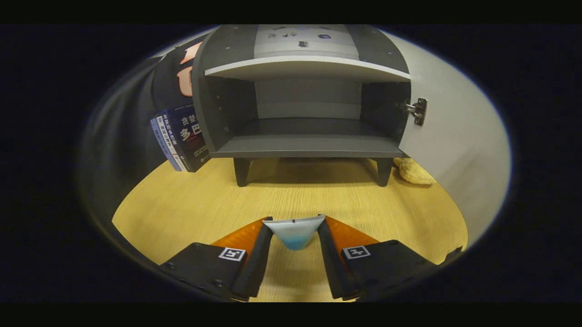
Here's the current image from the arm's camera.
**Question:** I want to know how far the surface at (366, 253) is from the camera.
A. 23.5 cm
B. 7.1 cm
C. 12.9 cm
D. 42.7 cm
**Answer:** B. 7.1 cm

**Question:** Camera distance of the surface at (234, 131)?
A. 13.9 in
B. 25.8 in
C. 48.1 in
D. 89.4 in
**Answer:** A. 13.9 in

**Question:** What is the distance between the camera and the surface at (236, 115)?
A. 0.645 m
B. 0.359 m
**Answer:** B. 0.359 m

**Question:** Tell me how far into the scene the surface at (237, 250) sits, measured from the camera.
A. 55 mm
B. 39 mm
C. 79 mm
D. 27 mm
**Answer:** C. 79 mm

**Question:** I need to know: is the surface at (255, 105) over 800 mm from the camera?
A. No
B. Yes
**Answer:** A. No

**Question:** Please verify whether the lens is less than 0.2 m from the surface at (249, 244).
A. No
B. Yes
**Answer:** B. Yes

